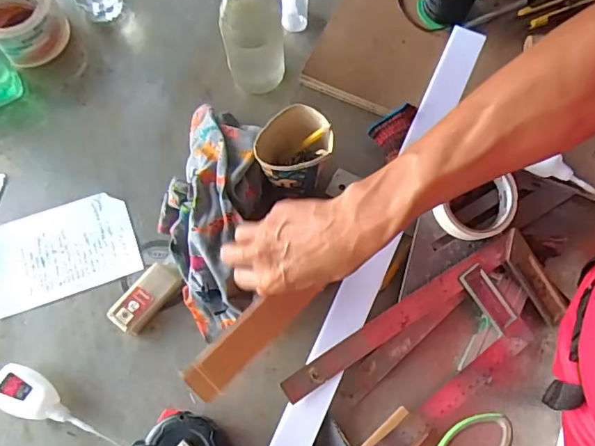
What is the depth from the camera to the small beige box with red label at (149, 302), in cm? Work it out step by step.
Edge pixels: (176, 267), (117, 327)
Actual size parallel to the image plane ≈ 9.2 cm
Apparent size = √((176 - 117)² + (327 - 267)²) = 84 px
Focal length ≈ 500 px
Distance from the camera = focal length · actual size / apparent size = 500 · 9.2 / 84 = 54.8 cm
